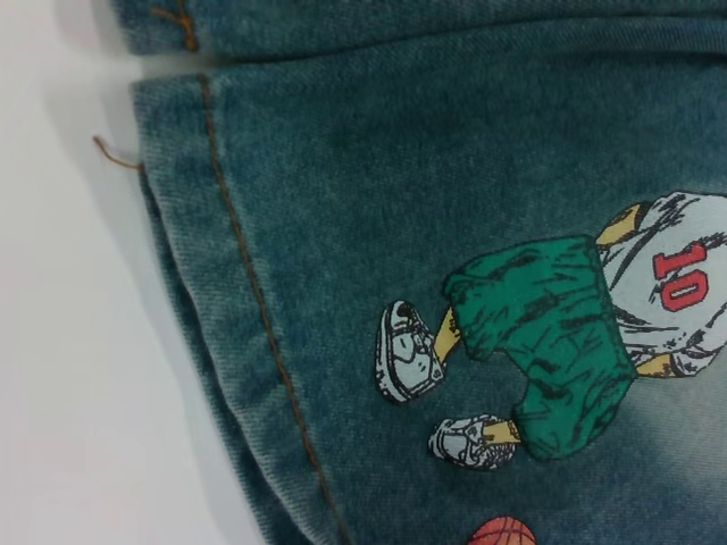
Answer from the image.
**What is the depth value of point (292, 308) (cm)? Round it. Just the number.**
17

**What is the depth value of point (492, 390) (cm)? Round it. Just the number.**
19

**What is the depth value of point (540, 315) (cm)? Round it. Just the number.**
21

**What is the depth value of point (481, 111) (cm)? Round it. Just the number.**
20

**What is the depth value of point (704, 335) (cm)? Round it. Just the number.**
24

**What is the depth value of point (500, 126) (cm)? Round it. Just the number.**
20

